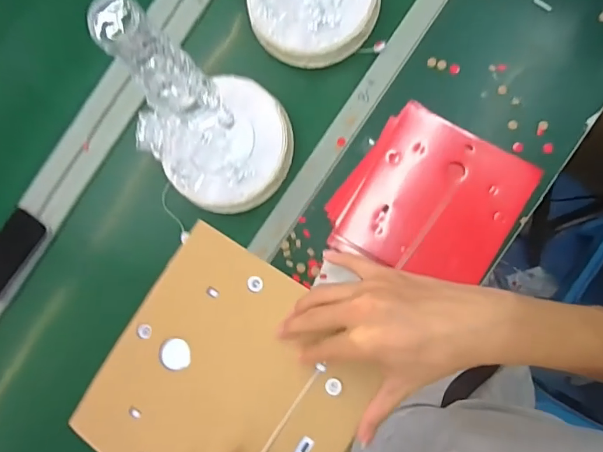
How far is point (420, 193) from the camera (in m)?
0.66
